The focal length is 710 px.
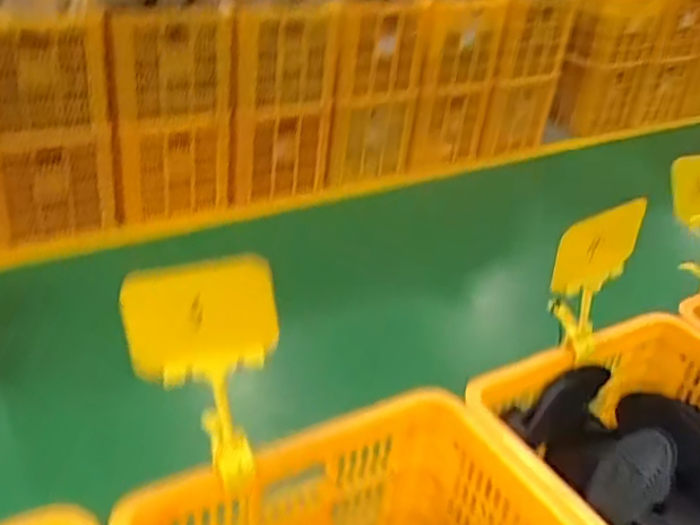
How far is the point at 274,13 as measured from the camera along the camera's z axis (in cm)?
259.2

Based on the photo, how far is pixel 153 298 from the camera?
2.230 feet

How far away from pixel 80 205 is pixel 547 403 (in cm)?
206.0

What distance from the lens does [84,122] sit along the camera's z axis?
2395 mm

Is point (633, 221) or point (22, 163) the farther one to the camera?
point (22, 163)

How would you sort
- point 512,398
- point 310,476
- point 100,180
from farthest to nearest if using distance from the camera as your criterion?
point 100,180, point 512,398, point 310,476

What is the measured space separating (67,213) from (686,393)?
2.160 m

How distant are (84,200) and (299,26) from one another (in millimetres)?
1008

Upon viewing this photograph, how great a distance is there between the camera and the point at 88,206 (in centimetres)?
257.6

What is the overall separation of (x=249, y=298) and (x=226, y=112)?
2.146 m

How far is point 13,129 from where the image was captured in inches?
90.59

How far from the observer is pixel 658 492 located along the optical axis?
0.944 meters

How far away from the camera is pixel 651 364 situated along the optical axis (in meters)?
1.086

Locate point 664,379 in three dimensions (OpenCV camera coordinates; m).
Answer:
(0.482, 0.180, 1.094)

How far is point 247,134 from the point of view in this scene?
2832 millimetres

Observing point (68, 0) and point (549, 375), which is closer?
point (549, 375)

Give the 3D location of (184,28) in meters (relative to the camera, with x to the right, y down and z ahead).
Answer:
(-0.587, -0.831, 2.535)

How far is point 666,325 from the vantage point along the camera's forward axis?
1048mm

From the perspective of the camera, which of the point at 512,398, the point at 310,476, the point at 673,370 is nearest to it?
the point at 310,476

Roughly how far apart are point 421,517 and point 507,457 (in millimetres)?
213

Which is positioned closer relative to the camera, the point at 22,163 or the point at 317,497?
the point at 317,497

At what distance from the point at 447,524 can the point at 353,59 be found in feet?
7.286

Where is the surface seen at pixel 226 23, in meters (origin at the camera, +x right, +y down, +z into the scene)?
(-0.459, -0.891, 2.654)
